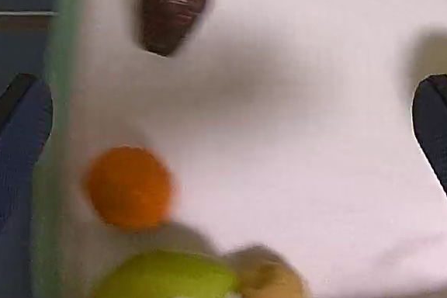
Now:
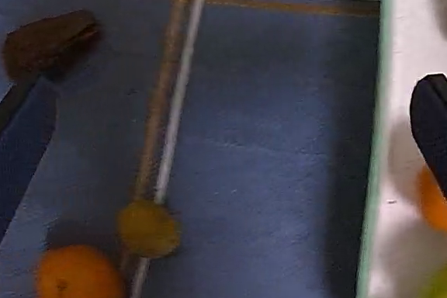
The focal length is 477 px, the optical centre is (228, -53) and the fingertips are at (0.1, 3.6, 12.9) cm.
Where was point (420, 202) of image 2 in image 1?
[92, 201]
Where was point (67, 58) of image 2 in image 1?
out of view
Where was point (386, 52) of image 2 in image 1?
[58, 63]
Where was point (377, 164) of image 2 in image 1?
[45, 164]
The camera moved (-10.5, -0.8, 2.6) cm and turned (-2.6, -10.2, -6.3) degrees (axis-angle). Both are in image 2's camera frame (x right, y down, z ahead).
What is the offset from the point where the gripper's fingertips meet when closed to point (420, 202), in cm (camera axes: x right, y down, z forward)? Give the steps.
Match in image 1: (92, 201)
Lens distortion: too large to triangulate
Estimated depth ~ 15.1 cm
Right of the camera ~ 7.2 cm
Down from the camera ~ 9.7 cm
From the fingertips = (right, down, depth) - fingertips = (7.2, 9.7, 15.1) - (0.1, 3.6, 12.9) = (7.1, 6.1, 2.2) cm
If I closed now, would that point be between the fingertips? no
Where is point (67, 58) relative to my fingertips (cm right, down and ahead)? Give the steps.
Match in image 1: out of view, so can't triangulate
Estimated depth ~ 23.0 cm
Right of the camera ~ -8.3 cm
Down from the camera ~ 5.7 cm
From the fingertips = (right, down, depth) - fingertips = (-8.3, 5.7, 23.0) - (0.1, 3.6, 12.9) = (-8.4, 2.1, 10.1) cm
If I closed now, would that point be between the fingertips? no
